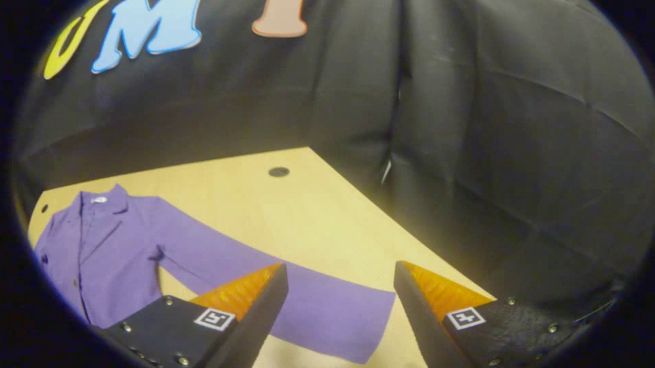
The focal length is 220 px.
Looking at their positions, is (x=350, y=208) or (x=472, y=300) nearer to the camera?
(x=472, y=300)

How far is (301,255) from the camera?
283 mm

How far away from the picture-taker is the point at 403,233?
0.323 metres

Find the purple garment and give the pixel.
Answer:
(108, 248)

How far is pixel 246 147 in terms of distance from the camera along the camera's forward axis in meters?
0.595

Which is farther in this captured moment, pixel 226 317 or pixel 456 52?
pixel 456 52

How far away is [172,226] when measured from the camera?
300 mm

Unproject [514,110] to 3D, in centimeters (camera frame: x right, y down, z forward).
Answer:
(37.8, -16.3, 29.8)

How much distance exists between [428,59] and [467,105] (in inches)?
6.91

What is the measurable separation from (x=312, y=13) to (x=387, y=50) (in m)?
0.247

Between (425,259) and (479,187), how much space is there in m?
0.278

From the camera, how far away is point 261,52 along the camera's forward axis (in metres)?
0.452

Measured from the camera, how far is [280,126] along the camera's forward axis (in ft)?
1.983

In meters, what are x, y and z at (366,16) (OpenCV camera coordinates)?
(0.103, -0.545, 0.444)

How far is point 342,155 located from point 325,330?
56.4cm

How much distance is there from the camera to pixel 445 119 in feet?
1.476

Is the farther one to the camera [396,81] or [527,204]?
[396,81]

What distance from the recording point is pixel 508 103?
304 mm
